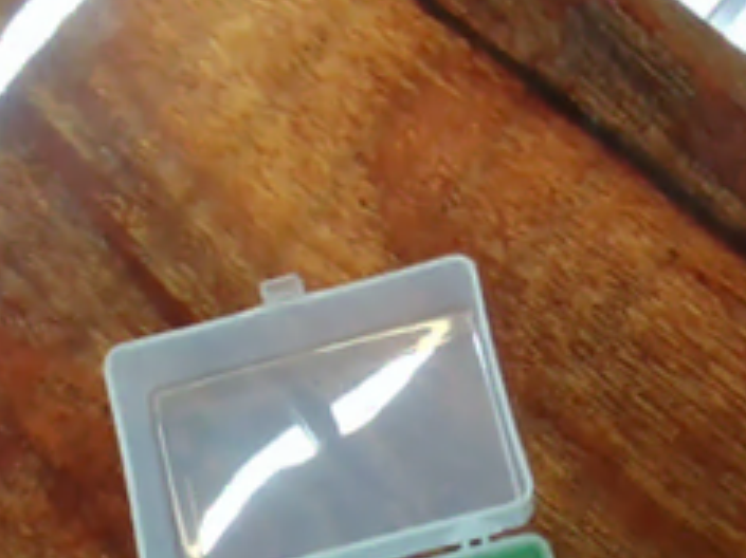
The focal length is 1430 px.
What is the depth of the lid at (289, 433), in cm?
47.0
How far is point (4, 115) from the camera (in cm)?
58.1
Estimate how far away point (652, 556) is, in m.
0.57
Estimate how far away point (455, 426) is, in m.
0.48
